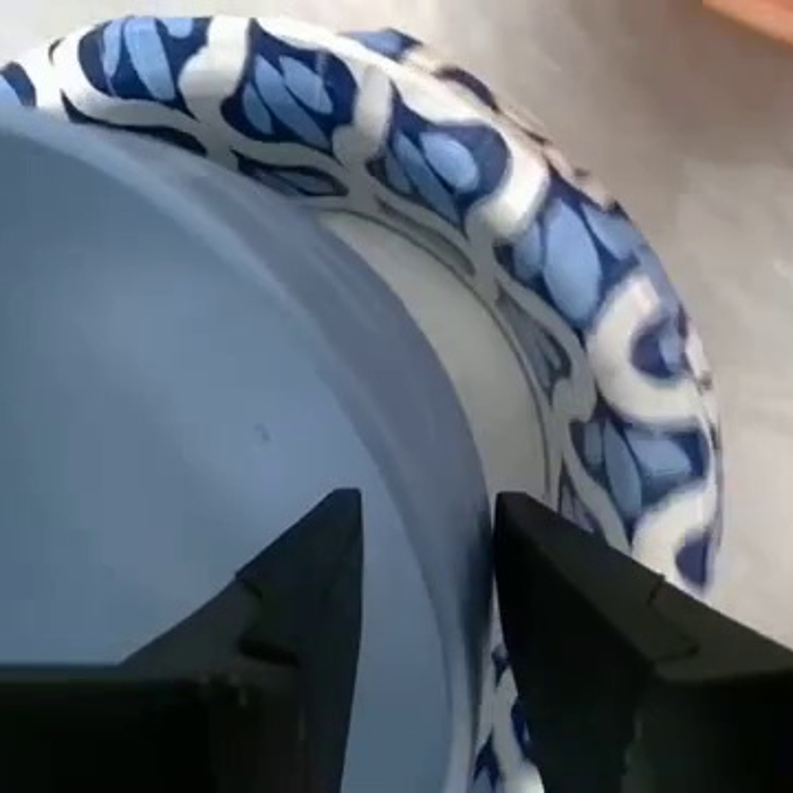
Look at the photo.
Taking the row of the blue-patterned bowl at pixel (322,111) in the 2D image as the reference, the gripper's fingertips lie below it.
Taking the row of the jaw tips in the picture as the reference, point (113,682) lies below it.
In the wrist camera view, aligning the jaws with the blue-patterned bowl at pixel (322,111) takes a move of 16 millimeters left and 59 millimeters up.
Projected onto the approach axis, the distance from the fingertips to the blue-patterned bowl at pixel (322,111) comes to 32 millimeters.
